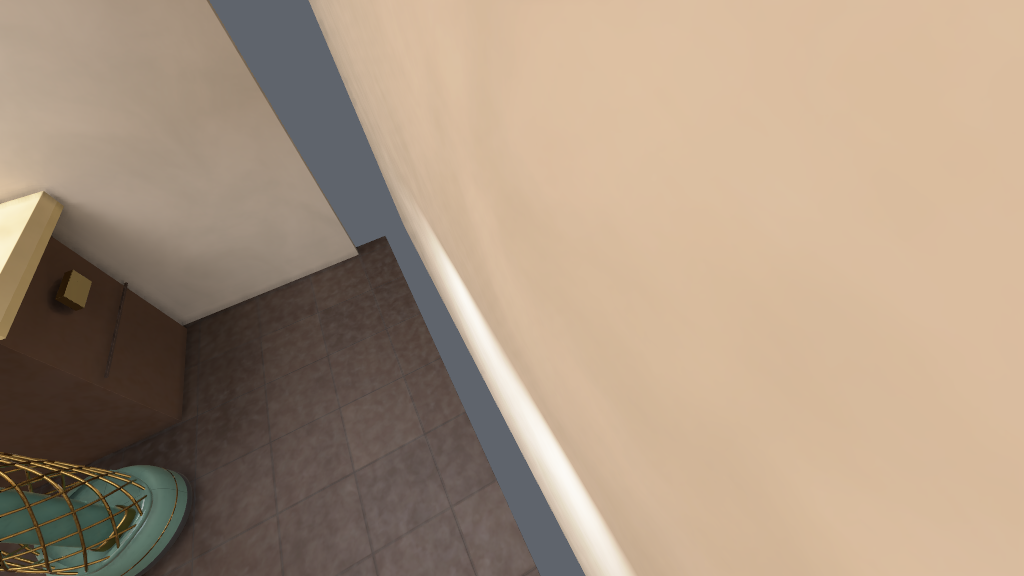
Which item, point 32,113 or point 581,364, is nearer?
point 581,364

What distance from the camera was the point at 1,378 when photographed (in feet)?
4.17

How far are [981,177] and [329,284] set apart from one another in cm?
249.6

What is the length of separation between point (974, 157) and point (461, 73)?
30.0 centimetres

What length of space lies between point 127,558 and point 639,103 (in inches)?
82.83

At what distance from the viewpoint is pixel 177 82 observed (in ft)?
4.77

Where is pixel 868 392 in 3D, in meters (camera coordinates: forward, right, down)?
(0.108, 0.105, 0.031)

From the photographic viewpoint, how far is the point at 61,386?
138.9 cm

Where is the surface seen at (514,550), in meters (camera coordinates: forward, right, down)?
(1.352, 0.009, 0.962)

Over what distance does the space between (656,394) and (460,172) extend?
1.086ft

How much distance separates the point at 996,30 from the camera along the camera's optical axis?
0.06 m

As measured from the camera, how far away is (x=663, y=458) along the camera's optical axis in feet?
0.86

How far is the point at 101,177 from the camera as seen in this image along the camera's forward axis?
1.54 meters

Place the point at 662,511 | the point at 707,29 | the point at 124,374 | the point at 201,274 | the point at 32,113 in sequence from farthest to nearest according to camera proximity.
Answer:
the point at 201,274
the point at 124,374
the point at 32,113
the point at 662,511
the point at 707,29

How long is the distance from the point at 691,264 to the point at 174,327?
106.84 inches

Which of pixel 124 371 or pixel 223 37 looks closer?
pixel 223 37

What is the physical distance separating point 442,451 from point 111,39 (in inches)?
76.99

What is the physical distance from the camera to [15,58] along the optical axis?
123.1cm

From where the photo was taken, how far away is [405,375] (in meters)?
1.83

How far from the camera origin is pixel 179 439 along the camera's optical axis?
1.73 m

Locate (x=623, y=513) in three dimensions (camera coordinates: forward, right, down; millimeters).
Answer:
(432, 130, 264)

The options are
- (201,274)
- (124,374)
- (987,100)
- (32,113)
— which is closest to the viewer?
(987,100)

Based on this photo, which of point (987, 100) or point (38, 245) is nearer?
point (987, 100)
